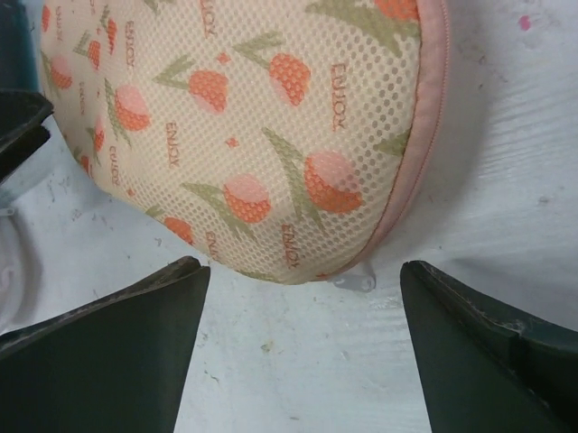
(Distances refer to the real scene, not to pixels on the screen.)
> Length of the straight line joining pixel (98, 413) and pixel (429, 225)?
5.3 inches.
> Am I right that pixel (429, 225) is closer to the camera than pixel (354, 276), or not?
Yes.
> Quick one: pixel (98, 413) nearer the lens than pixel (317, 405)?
Yes.
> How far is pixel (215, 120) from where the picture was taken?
6.9 inches.
